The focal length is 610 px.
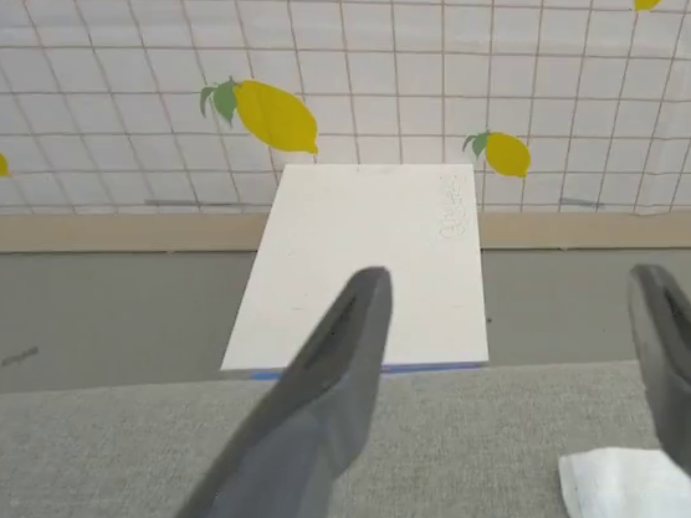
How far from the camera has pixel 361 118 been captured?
701 mm

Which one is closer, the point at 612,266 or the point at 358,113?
the point at 358,113

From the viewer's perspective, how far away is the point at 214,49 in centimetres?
66.5

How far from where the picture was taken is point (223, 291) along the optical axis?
824 mm

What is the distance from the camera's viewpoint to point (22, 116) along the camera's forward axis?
750 millimetres

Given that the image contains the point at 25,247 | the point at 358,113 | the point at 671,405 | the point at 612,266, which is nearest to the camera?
the point at 671,405

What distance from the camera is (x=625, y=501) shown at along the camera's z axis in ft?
0.637

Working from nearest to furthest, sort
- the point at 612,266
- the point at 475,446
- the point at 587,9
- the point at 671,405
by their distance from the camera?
the point at 671,405
the point at 475,446
the point at 587,9
the point at 612,266

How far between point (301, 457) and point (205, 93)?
66.8cm

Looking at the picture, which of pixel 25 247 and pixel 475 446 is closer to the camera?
pixel 475 446

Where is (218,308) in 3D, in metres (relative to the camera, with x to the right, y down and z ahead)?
(-0.151, 0.060, 0.803)

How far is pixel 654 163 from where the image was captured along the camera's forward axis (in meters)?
0.692

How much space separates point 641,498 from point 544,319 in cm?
55.7

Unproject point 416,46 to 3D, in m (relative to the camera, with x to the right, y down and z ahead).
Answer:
(0.072, -0.222, 0.631)

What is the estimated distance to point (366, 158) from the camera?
0.738 m

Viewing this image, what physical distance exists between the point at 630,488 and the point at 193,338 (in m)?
0.640

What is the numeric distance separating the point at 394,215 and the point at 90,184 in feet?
1.249

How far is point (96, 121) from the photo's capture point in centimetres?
74.3

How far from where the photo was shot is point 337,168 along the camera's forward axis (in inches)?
29.27

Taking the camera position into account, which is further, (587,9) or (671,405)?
(587,9)

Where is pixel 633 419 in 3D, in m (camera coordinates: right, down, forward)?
(0.112, 0.064, 0.227)

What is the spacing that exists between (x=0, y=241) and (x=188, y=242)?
0.783 feet

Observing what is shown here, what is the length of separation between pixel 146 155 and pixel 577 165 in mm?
508
